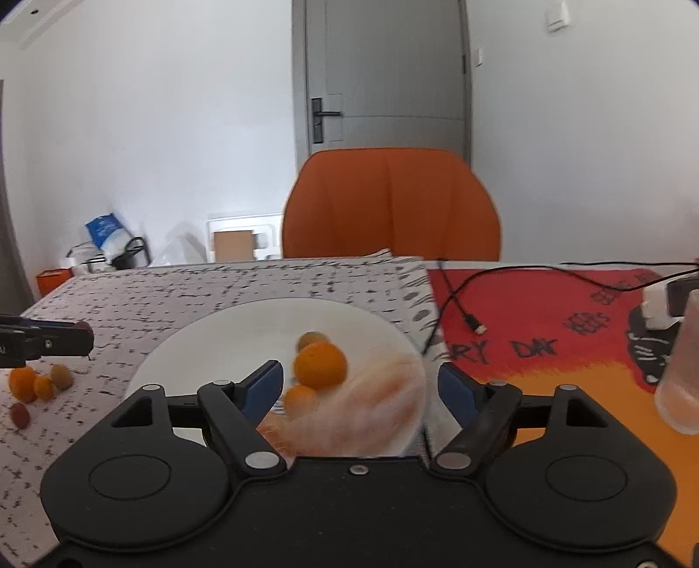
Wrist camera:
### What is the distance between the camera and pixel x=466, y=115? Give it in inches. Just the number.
56.0

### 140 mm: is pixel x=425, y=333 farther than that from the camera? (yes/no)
Yes.

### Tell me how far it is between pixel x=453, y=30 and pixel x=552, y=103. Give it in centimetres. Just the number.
90.5

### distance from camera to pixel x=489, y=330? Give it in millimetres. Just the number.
306

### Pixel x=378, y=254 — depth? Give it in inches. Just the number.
20.0

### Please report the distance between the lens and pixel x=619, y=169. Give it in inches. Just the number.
20.7

